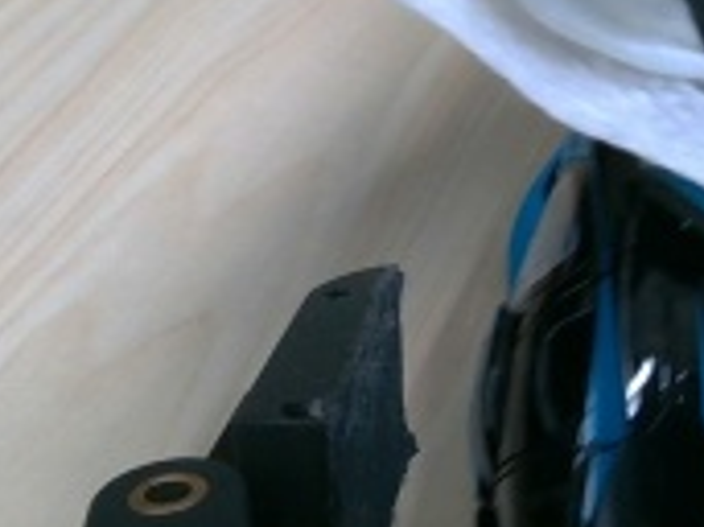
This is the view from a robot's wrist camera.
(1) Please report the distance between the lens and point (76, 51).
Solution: It's 0.211 m away.
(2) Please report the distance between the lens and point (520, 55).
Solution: It's 0.109 m away.
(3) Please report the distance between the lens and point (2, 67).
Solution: It's 0.209 m away.
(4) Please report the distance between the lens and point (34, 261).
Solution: It's 0.189 m away.
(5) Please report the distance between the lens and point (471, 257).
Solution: It's 0.190 m away.
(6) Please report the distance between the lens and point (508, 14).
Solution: It's 0.109 m away.
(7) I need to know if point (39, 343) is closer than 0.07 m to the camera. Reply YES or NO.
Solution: NO
